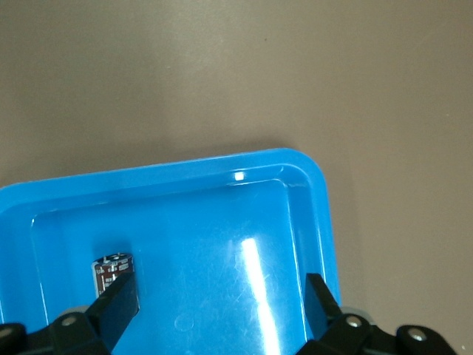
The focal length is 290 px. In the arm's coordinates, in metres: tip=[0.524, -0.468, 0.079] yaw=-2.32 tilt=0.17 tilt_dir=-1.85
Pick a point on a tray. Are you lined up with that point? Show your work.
Tray: at (224, 233)
Where the gripper would land: (212, 252)
Error right in the picture ≈ 0.011 m
Error up in the picture ≈ 0.016 m
Picture right, in the arm's axes = (cos(yaw), sin(yaw)) = (cos(-2.32), sin(-2.32)) = (-0.681, -0.732)
Picture up, in the arm's axes = (-sin(yaw), cos(yaw)) = (0.732, -0.681)
Move = error right · picture right + error up · picture up = 0.011 · (-0.681, -0.732) + 0.016 · (0.732, -0.681) = (0.004, -0.019) m
Goal = tip + move = (0.524, -0.468) + (0.004, -0.019) = (0.528, -0.487) m
Length of the move = √(0.004² + (-0.019)²) = 0.019 m
Lined up (within 0.02 m)? 0.019 < 0.02, so yes
